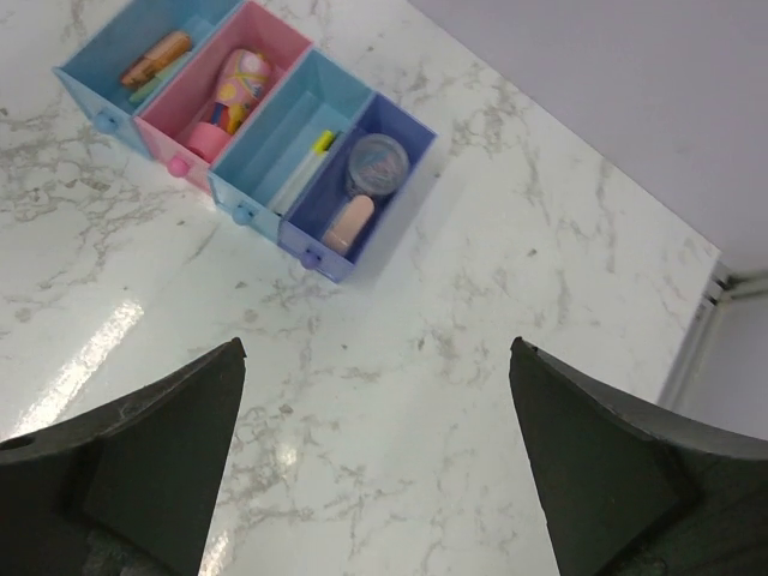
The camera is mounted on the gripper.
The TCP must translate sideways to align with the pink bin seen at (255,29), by 12 cm to the left.
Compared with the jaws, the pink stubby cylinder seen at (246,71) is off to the left.
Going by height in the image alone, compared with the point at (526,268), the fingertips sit lower.
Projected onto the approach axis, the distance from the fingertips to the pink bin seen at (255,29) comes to 42 cm.
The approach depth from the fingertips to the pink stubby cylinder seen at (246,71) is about 37 cm.
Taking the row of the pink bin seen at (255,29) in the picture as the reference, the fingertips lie below it.
